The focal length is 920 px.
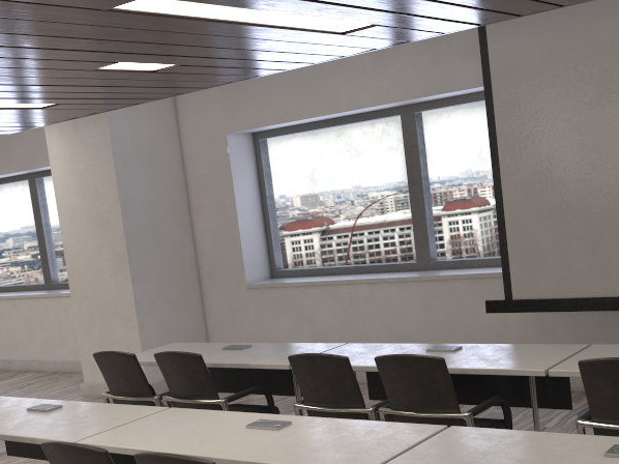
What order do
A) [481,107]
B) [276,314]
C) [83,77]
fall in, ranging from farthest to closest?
1. [276,314]
2. [481,107]
3. [83,77]

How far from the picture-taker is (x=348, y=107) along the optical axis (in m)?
7.80

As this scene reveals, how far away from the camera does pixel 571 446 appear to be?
300 cm

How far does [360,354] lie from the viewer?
16.8 ft

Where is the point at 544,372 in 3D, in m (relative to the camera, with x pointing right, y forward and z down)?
(1.08, 4.18, 0.64)

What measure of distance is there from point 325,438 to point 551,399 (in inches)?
69.6

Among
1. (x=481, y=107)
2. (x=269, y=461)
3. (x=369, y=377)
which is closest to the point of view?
(x=269, y=461)

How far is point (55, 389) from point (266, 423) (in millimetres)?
6300

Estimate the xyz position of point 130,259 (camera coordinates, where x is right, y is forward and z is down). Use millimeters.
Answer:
(-1631, 8410, 253)

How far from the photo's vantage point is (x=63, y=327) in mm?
10495

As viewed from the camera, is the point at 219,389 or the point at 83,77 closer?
the point at 83,77

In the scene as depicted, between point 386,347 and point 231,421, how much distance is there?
5.01ft

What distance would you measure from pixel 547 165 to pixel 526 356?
1990mm

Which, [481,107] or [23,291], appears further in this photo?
[23,291]

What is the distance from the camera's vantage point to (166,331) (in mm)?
8679

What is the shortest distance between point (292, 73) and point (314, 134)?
0.69 m

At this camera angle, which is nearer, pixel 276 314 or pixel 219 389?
pixel 219 389

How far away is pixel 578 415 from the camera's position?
613 centimetres

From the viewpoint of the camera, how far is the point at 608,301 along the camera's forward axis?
5954mm

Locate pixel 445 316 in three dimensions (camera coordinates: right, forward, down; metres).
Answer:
(1.11, 7.44, 0.69)

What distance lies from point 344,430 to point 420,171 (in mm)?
4566

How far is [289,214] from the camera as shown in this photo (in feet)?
29.1

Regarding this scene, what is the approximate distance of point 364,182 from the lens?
8286mm
